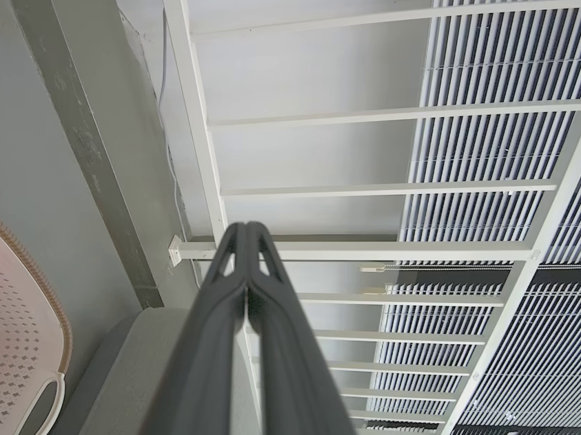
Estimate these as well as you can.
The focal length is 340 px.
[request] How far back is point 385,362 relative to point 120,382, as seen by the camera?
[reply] 73.8 cm.
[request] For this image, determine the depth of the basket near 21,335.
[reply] 42.9 cm.
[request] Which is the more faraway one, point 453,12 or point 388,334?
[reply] Point 388,334.
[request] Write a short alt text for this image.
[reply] Gripper near white metal railing and blinds
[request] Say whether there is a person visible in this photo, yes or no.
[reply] No
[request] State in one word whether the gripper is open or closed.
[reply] Closed
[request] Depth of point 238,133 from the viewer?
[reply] 102.0 cm.
